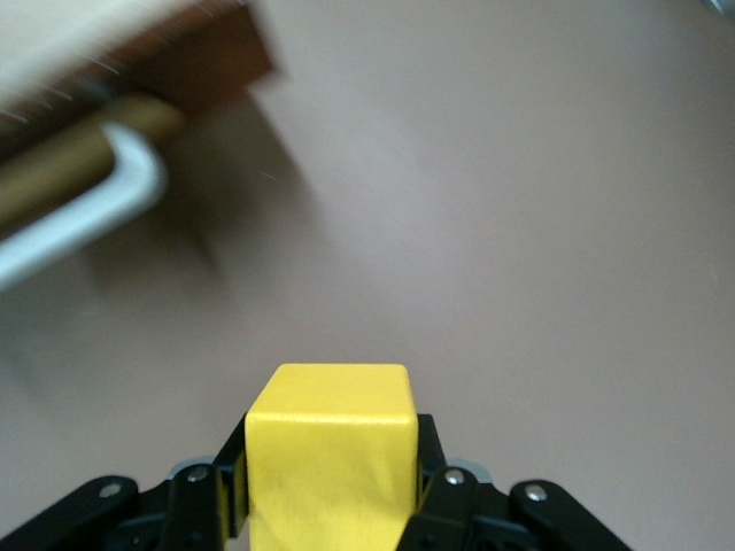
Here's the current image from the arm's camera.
Tell me the distance between the camera and the spot at 99,130.
=> Approximately 8.0 inches.
Say whether the spot at 52,507 is located less than 10 inches from the camera that shot this.
=> Yes.
Along the viewing direction, how far away is the handle near 82,224?
=> Approximately 8.3 inches.
